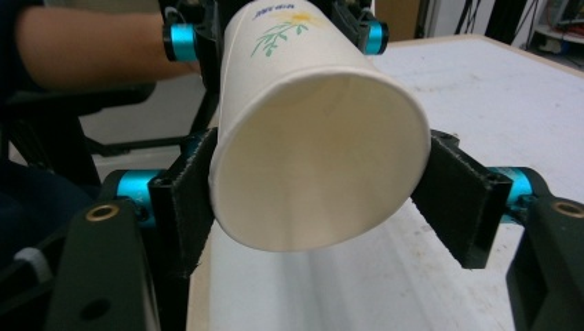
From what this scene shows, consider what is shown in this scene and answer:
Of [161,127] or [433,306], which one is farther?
[161,127]

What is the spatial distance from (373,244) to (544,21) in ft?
10.70

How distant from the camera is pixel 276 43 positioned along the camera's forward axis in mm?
84

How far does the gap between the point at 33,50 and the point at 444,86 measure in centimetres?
49.2

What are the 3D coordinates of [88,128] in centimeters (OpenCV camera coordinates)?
(-116.1, -20.7, 170.3)

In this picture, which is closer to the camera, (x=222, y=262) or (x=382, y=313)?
(x=382, y=313)

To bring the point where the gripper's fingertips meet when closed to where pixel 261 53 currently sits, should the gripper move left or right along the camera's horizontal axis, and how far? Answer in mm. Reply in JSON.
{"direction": "left", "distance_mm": 18}

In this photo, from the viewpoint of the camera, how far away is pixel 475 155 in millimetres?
293

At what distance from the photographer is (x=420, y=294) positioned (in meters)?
0.18

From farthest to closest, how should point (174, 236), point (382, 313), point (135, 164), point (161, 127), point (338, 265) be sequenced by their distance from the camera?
1. point (161, 127)
2. point (135, 164)
3. point (338, 265)
4. point (382, 313)
5. point (174, 236)

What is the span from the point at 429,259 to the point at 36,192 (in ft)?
1.09

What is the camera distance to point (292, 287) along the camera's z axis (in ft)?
0.64

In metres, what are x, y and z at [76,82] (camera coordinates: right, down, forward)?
(-0.237, -0.092, 0.328)

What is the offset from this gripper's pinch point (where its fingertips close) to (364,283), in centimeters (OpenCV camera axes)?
(3.8, 7.0, 8.2)

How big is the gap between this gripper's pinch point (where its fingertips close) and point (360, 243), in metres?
0.12

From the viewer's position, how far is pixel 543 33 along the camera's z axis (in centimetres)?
243.9

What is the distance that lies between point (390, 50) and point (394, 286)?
47.9 centimetres

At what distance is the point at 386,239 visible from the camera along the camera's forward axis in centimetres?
22.1

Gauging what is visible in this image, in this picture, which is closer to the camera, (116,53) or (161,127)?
(116,53)

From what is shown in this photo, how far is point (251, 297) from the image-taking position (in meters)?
0.19

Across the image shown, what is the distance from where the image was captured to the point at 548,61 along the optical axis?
0.47 m

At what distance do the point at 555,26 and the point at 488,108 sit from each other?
116.59 inches

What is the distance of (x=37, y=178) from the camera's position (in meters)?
0.28

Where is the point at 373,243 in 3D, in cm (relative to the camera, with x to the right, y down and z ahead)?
(6.0, 5.7, 21.8)

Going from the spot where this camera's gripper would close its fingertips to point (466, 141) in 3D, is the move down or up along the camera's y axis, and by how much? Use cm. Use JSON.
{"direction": "up", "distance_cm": 3.1}

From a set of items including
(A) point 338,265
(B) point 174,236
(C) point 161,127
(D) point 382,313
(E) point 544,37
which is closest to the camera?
(B) point 174,236

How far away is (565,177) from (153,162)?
4.856ft
